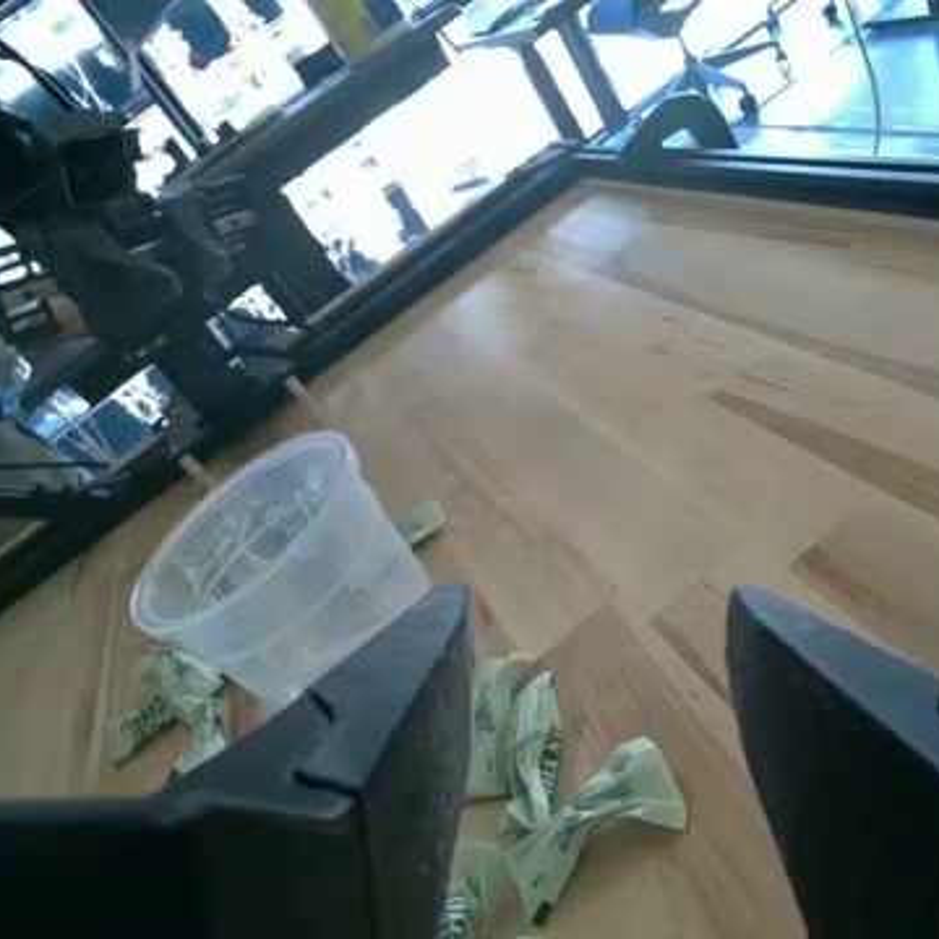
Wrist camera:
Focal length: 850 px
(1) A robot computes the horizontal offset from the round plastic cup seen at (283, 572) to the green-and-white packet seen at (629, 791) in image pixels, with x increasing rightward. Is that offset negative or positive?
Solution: positive
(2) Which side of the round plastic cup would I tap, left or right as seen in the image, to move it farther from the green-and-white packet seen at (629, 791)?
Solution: right
